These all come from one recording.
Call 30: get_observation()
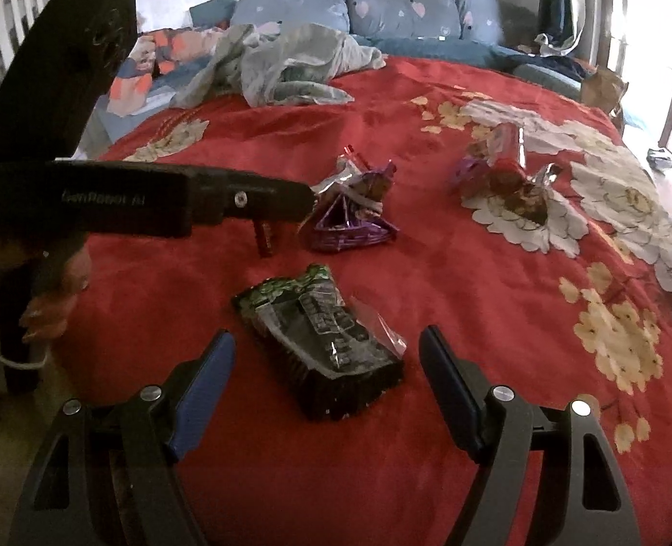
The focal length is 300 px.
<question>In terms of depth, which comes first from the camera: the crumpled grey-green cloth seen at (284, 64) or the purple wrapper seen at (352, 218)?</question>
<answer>purple wrapper</answer>
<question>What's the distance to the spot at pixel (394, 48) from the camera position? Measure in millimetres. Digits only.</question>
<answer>1475</answer>
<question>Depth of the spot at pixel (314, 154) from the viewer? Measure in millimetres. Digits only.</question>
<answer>230</answer>
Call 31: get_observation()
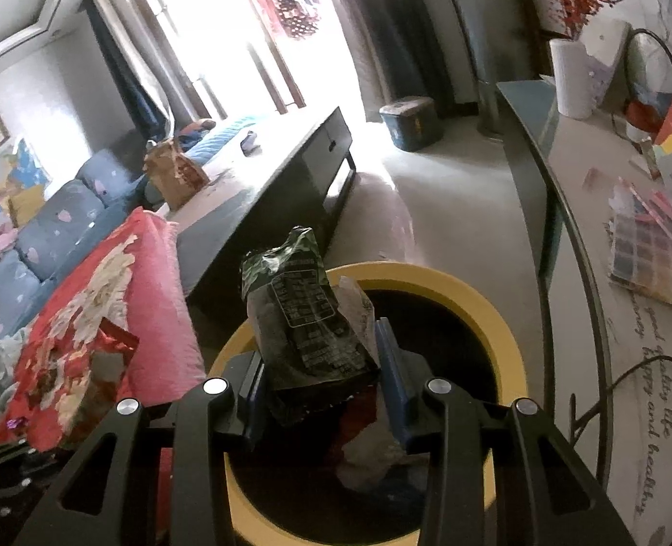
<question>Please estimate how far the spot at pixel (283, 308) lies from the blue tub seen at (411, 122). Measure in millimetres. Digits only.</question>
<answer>1585</answer>
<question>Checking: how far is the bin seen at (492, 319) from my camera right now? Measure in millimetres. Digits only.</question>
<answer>202</answer>
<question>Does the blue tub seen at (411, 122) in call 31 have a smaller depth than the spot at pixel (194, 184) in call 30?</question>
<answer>no</answer>
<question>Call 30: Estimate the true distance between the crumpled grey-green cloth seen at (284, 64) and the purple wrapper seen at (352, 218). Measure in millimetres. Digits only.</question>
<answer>303</answer>
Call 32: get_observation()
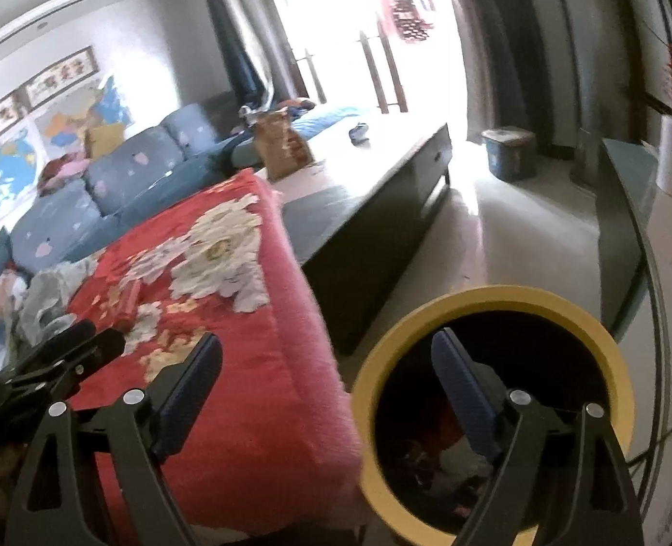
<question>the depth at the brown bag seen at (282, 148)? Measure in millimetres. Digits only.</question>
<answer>1028</answer>
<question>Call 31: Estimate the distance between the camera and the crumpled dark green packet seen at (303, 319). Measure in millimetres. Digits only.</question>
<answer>103</answer>
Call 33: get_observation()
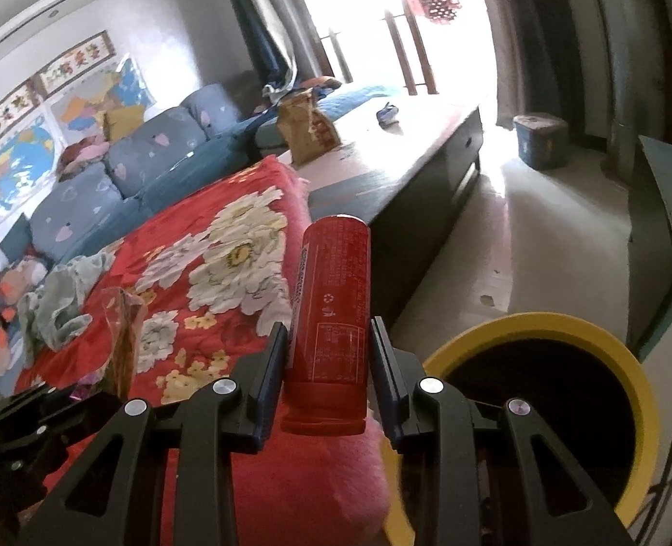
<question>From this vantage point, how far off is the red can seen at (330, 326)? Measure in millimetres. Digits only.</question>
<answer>108</answer>
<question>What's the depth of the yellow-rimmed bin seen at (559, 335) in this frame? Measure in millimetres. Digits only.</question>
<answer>232</answer>
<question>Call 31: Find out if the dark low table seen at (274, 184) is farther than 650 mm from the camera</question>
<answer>yes</answer>
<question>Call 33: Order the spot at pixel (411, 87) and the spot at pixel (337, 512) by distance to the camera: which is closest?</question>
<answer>spot at pixel (337, 512)</answer>
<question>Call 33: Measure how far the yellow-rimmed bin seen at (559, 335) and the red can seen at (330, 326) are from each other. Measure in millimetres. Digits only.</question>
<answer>262</answer>
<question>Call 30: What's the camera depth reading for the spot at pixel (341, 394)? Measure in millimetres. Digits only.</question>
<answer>107</answer>
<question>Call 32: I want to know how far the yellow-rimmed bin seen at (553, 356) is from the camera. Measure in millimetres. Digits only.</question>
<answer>257</answer>
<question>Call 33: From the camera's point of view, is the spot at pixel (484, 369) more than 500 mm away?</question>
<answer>no</answer>
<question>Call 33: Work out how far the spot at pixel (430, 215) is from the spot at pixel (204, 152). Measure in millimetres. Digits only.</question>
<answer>1872</answer>
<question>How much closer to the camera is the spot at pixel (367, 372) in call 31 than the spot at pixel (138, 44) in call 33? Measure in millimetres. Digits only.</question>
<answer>1755</answer>
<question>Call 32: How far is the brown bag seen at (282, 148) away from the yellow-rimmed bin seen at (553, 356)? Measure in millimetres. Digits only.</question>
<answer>1045</answer>
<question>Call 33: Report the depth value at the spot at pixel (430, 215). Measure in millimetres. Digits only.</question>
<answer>917</answer>
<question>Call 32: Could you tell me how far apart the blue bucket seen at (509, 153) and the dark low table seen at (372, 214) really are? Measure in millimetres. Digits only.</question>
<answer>1082</answer>
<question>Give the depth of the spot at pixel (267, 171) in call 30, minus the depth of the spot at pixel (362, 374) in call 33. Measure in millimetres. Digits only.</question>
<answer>124</answer>
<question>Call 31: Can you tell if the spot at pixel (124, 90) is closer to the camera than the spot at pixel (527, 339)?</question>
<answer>no</answer>
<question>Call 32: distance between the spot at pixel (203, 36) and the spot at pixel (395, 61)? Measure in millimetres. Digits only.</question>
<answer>2331</answer>
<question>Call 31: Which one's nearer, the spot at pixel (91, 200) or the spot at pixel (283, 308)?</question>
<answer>spot at pixel (283, 308)</answer>
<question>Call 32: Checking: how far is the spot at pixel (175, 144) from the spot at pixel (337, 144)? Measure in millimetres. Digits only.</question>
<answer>2058</answer>
